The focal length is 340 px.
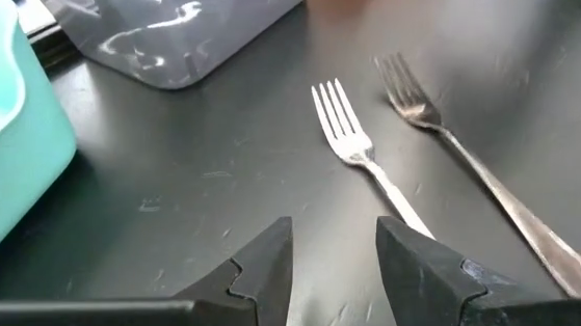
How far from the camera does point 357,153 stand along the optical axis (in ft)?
0.617

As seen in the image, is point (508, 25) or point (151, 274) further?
point (508, 25)

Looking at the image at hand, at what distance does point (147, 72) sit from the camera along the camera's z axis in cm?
23.4

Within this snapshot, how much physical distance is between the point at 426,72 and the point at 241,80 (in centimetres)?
13.1

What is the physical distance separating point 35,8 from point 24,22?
21 mm

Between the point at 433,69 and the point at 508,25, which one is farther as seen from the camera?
the point at 508,25

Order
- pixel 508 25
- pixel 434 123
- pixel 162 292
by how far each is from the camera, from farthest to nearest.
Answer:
pixel 508 25, pixel 434 123, pixel 162 292

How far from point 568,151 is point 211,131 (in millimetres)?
207

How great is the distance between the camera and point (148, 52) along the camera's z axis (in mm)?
216

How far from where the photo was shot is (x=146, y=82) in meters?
0.248

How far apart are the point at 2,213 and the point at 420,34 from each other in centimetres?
28.8

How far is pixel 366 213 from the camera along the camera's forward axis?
165 mm

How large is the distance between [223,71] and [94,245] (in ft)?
0.480

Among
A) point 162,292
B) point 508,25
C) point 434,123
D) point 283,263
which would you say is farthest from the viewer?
point 508,25

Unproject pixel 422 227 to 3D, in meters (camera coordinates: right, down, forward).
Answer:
(0.061, 0.030, 0.153)

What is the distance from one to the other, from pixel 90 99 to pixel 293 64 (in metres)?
0.145

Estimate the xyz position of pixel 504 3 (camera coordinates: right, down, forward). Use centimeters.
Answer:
(18.9, -14.1, 29.0)

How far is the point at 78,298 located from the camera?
148mm

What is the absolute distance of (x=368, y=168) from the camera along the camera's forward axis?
18.1 centimetres

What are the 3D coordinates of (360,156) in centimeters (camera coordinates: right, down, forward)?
(3.9, -0.4, 18.7)

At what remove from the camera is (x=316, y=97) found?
223 mm

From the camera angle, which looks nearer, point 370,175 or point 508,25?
point 370,175

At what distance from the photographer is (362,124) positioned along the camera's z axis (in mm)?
206
